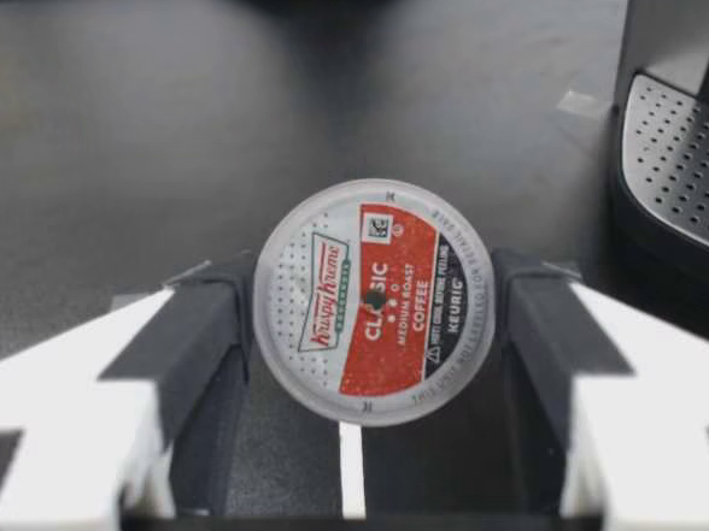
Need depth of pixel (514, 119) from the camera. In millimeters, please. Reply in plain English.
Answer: In this image, the depth of pixel (514, 119) is roughly 453 millimeters.
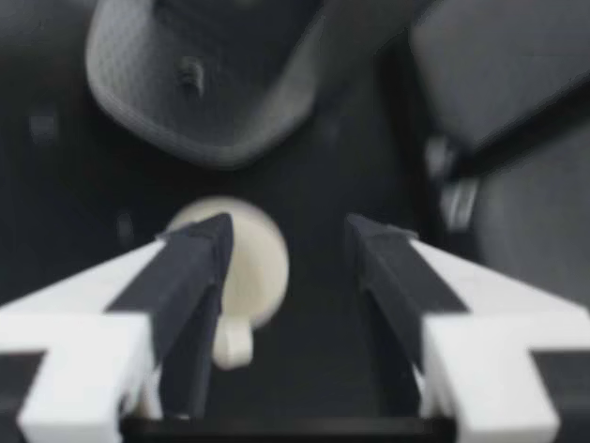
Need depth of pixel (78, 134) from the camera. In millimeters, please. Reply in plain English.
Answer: In this image, the depth of pixel (78, 134) is roughly 449 millimeters.
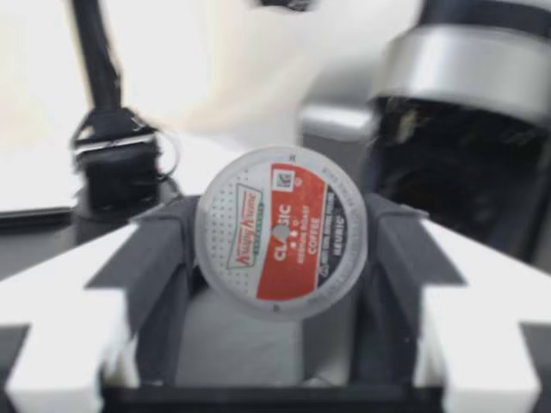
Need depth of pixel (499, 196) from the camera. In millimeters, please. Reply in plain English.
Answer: In this image, the depth of pixel (499, 196) is roughly 288 millimeters.
